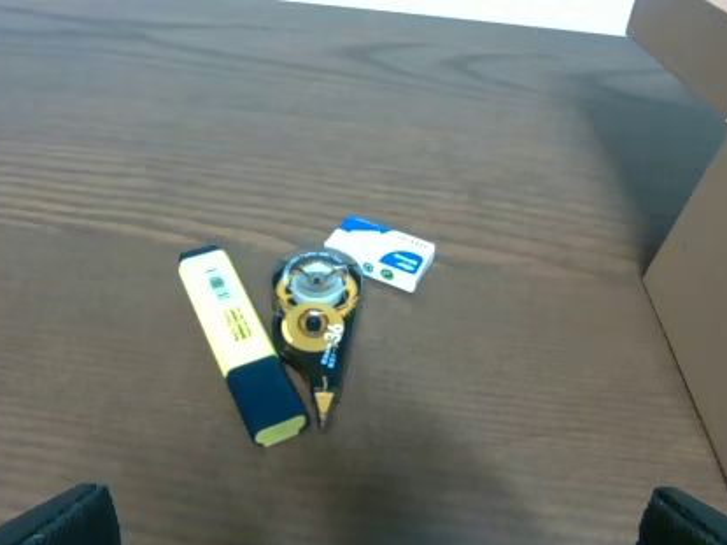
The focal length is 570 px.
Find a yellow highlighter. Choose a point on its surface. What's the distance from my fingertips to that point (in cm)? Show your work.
Where the fingertips would meet: pixel (367, 517), depth ≈ 9.5 cm
Yellow highlighter: pixel (270, 405), depth ≈ 23.5 cm
Ahead = object depth − fingertip depth = 23.5 − 9.5 = 14.0 cm
Right of the fingertips ≈ -4.2 cm
Down from the fingertips ≈ 0.3 cm
Total distance = √(ahead² + right² + down²) = √(14.0² + (-4.2)² + 0.3²) = 14.6 cm
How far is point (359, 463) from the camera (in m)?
0.24
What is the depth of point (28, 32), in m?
0.47
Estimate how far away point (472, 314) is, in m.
0.30
